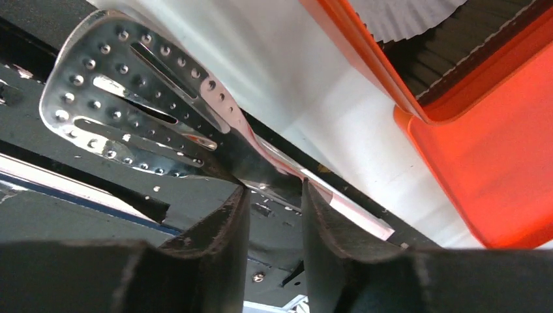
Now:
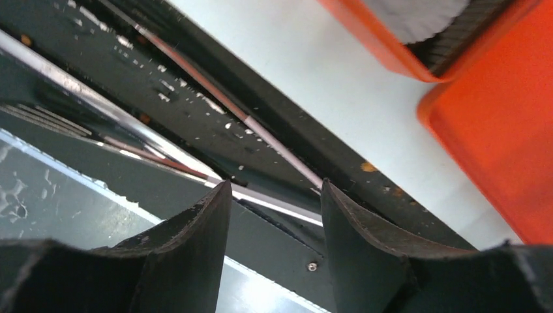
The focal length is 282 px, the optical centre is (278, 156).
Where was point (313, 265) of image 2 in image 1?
[260, 276]
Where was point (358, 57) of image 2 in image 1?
[328, 36]
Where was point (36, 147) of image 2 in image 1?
out of view
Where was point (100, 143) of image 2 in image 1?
out of view
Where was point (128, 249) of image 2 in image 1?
on the gripper
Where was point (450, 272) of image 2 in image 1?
on the gripper
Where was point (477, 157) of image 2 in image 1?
[447, 157]
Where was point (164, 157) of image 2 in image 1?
[25, 188]
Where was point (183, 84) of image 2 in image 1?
[28, 77]
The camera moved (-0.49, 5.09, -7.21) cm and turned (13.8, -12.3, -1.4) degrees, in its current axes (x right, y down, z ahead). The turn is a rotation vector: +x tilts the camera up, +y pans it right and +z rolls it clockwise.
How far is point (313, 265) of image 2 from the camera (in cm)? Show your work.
Same point in image 1: (260, 276)
Lens distortion: small
Without the rotation = (260, 276) rotated by (-13.8, 12.3, 1.4) degrees = (319, 369)
Parallax in y = 369 - 265 = 104 px
Pixels from centre = 369 - 156 = 213 px
Depth = (focal length * move down - pixels from centre * move ahead) / parallax = (282 * 5.09 - 213 * (-7.21)) / 104 = (1435.38 - (-1535.73)) / 104 = 2971.11 / 104 = 28.6 cm
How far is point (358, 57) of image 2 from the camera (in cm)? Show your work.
Same point in image 1: (328, 36)
Lens distortion: small
Without the rotation = (328, 36) rotated by (-13.8, 12.3, 1.4) degrees = (390, 107)
Parallax in y = 107 - 57 = 50 px
Pixels from centre = 107 - 156 = -49 px
Depth = (focal length * move down - pixels from centre * move ahead) / parallax = (282 * 5.09 - (-49) * (-7.21)) / 50 = (1435.38 - 353.29) / 50 = 1082.09 / 50 = 21.6 cm
